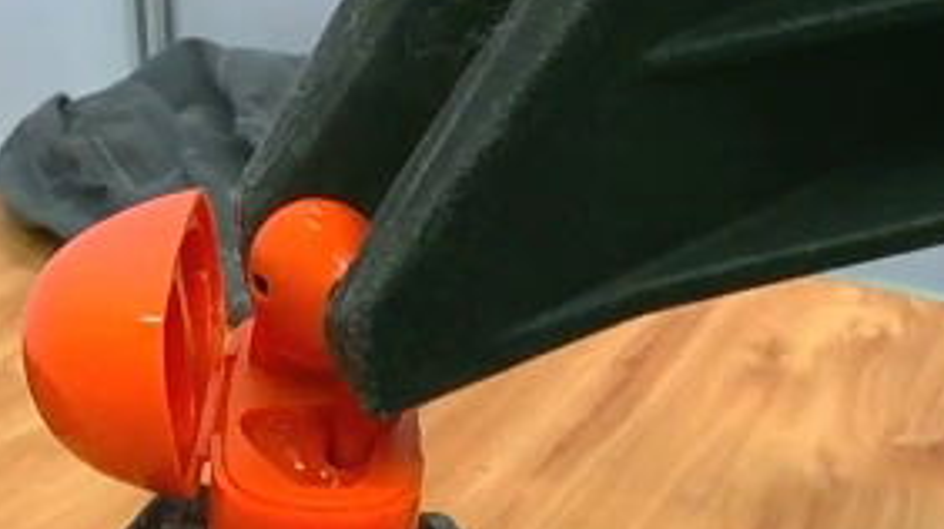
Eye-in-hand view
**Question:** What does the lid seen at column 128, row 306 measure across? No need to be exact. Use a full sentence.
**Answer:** From the image, the width of the lid seen at column 128, row 306 is estimated at 0.02 meters.

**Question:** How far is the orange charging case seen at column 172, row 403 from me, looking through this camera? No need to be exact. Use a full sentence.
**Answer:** Measured from the camera, the orange charging case seen at column 172, row 403 is 0.12 meters away.

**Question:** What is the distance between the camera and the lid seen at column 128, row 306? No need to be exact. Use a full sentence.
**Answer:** In this image, the depth of the lid seen at column 128, row 306 is roughly 0.12 meters.

